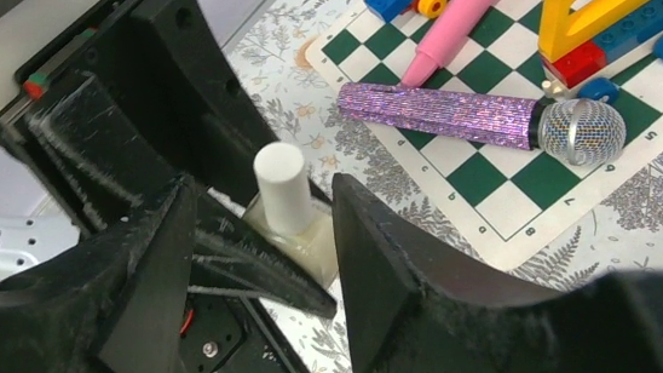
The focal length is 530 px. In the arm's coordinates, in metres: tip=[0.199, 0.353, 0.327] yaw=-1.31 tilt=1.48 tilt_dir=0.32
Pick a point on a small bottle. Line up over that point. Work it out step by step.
Small bottle: at (290, 218)
Where the gripper would land: (283, 201)
Offset right in the image ~ -0.007 m
Offset up in the image ~ 0.002 m
Image right, in the arm's axes = (cos(yaw), sin(yaw)) = (cos(-1.31), sin(-1.31)) = (0.258, -0.966)
Image up, in the arm's axes = (-sin(yaw), cos(yaw)) = (0.966, 0.258)
Move = offset right * image right + offset up * image up = -0.007 * (0.258, -0.966) + 0.002 * (0.966, 0.258) = (0.000, 0.007) m
New position = tip + move = (0.199, 0.353) + (0.000, 0.007) = (0.199, 0.360) m
Distance to move = sqrt(0.000**2 + 0.007**2) = 0.007 m
Lined up already (within 0.02 m)? 0.007 < 0.02, so yes
